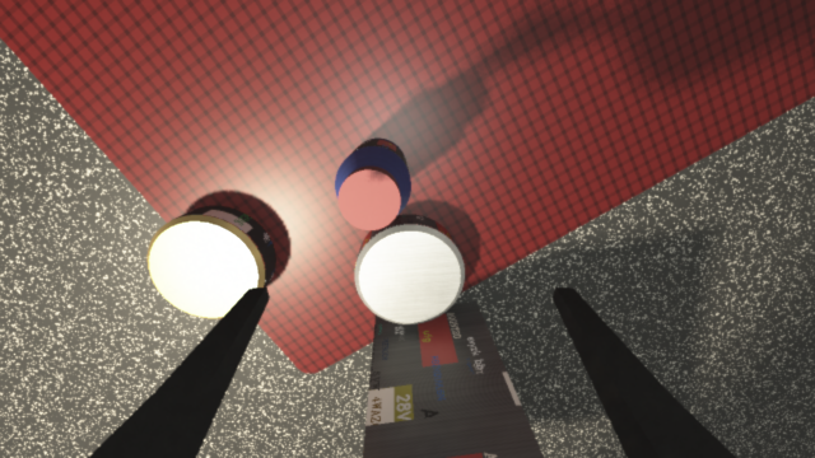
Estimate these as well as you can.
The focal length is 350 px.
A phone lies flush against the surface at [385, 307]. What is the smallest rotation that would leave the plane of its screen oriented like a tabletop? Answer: Around 1 degree.
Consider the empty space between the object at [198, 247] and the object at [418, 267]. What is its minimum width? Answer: Around 6.7 cm.
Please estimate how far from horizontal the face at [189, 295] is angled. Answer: Around 0 degrees.
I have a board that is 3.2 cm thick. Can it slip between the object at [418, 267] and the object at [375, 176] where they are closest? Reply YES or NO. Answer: NO.
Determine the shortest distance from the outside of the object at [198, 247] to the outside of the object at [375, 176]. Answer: Around 8.2 cm.
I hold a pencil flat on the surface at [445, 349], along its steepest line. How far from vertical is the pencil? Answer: Around 0 degrees.
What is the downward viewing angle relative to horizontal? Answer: Around 71 degrees.
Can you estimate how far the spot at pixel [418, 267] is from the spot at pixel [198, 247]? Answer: Around 16.0 cm.
